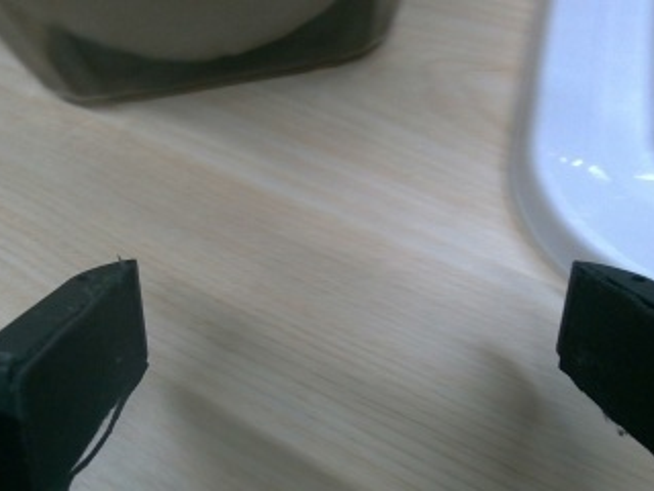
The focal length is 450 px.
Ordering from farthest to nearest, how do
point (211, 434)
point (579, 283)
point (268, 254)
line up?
point (268, 254)
point (211, 434)
point (579, 283)

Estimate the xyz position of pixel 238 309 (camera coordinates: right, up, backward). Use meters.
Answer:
(-0.023, -0.016, -0.112)

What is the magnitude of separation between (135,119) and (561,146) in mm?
126

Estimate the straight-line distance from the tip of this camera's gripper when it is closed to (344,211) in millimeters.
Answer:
21

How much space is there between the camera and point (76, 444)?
0.207 ft

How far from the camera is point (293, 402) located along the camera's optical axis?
0.336ft

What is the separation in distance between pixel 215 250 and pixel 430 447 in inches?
2.81

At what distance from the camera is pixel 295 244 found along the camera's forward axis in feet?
0.396

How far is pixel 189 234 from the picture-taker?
0.122 m

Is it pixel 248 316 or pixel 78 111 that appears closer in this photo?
pixel 248 316

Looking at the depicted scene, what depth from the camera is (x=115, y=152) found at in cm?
13.4

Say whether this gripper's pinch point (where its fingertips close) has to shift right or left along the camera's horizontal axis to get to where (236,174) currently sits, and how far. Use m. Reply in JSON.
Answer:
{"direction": "left", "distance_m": 0.032}

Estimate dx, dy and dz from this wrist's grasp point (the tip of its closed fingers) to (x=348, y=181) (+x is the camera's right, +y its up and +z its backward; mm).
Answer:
(1, 25, -18)

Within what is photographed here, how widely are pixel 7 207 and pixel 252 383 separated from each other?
3.51 inches

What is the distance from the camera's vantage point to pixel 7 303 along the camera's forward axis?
0.112 meters

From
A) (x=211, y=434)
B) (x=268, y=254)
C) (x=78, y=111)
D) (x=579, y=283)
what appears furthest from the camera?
(x=78, y=111)

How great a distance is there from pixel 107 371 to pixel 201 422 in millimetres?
37

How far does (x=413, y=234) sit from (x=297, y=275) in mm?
34

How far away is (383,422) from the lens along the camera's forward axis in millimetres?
101

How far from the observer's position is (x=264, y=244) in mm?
121

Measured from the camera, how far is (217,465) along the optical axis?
96 millimetres

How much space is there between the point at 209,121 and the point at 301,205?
0.043m

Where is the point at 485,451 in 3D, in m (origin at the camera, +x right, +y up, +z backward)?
(0.035, -0.045, -0.099)

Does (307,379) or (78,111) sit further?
(78,111)

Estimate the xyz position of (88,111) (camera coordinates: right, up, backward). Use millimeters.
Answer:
(-78, 44, -141)

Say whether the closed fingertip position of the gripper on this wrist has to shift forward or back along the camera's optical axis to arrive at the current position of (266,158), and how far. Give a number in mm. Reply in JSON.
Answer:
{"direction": "forward", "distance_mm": 21}
